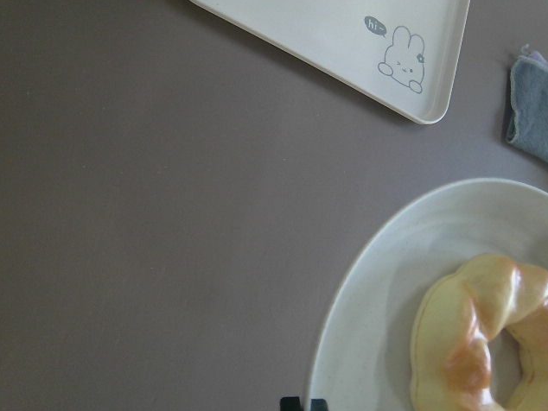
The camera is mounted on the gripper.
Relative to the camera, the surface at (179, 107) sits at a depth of 32 cm.
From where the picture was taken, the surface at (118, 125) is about 30 cm away.
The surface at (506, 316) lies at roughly 17 cm from the camera.
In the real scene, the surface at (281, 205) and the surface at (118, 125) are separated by 14 cm, point to point.
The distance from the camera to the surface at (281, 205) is 35 cm.
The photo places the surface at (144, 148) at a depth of 31 cm.
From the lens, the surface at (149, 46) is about 31 cm away.
